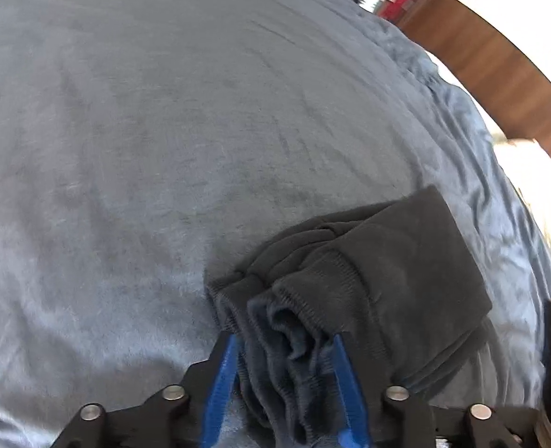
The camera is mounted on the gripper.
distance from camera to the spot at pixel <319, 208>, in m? about 0.299 m
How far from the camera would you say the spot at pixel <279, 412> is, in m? about 0.172 m
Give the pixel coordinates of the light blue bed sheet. <125, 159>
